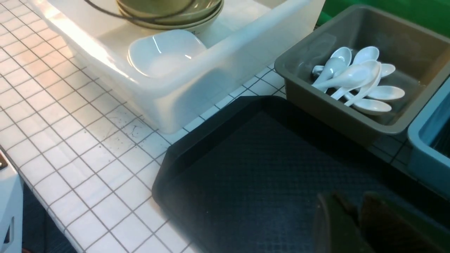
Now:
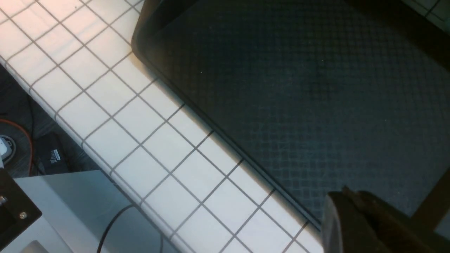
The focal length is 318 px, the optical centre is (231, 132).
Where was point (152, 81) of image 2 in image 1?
[165, 221]
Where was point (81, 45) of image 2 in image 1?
[111, 191]
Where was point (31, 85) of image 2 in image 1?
[66, 226]
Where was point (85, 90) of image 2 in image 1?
[110, 230]
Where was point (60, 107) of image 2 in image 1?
[88, 246]
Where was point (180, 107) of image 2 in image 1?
[188, 244]
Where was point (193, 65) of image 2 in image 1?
[200, 206]
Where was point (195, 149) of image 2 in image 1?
out of view
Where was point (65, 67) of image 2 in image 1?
[96, 211]
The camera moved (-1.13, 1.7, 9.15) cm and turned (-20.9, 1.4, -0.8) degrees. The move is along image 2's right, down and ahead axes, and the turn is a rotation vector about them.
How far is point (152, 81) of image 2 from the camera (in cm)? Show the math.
Same point in image 1: (165, 221)
Lens distortion: small
Corrected for the turn = (165, 221) rotated by (20.9, -1.4, 0.8) degrees = (159, 102)
Disparity in y = 102 - 81 = 21 px
Pixels from centre = 102 - 132 = -30 px
Depth = (focal length * move down - pixels from centre * move ahead) / disparity = (318 * 1.7 - (-30) * 9.15) / 21 = (540.6 - (-274.5)) / 21 = 815.1 / 21 = 38.8 cm
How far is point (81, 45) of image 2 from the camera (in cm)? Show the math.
Same point in image 1: (111, 191)
Lens distortion: small
Corrected for the turn = (111, 191) rotated by (20.9, -1.4, 0.8) degrees = (102, 72)
Disparity in y = 72 - 45 = 27 px
Pixels from centre = 72 - 132 = -60 px
Depth = (focal length * move down - pixels from centre * move ahead) / disparity = (318 * 1.7 - (-60) * 9.15) / 27 = (540.6 - (-549)) / 27 = 1089.6 / 27 = 40.4 cm
